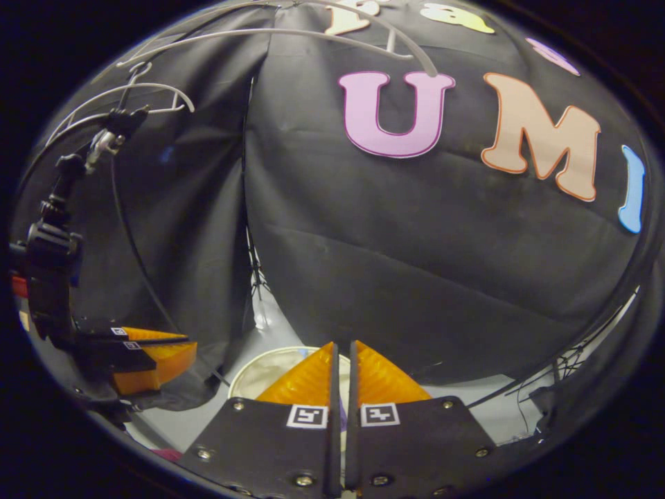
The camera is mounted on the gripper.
estimated 3D distance, the surface at column 231, row 148 to the surface at column 154, row 267 (centimeters) = 49.8
measured distance the surface at column 511, row 276 to the surface at column 463, row 234 (centimeters) = 18.5
farther target (the surface at column 154, row 267, the surface at column 463, row 234) = surface at column 154, row 267
the surface at column 359, row 208 distance from lens (centimeters) = 54.8
depth of the surface at column 511, row 276 (centimeters) = 41.6
the surface at column 516, row 152 vs the surface at column 231, row 148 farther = surface at column 231, row 148
